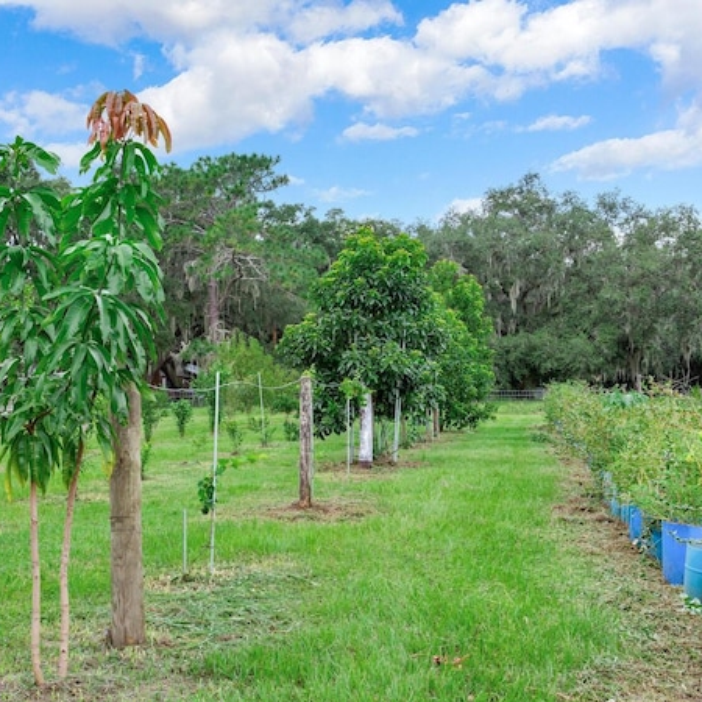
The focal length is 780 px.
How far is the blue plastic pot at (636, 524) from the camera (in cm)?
668.2
